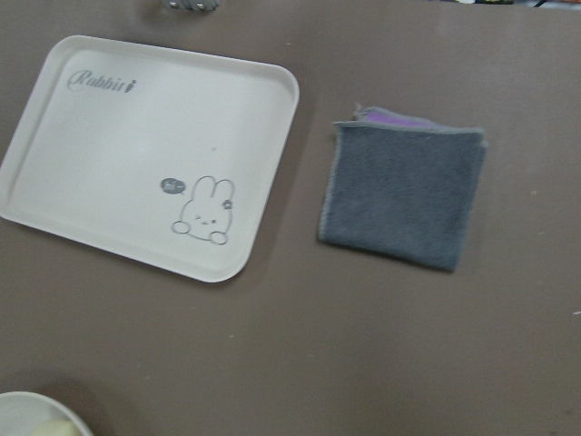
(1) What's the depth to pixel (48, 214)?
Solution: 45.0cm
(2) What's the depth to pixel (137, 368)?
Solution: 39.4cm
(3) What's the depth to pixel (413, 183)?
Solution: 37.0cm
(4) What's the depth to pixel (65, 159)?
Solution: 46.2cm
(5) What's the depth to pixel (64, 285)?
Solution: 42.9cm
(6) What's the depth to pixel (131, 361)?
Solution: 39.6cm
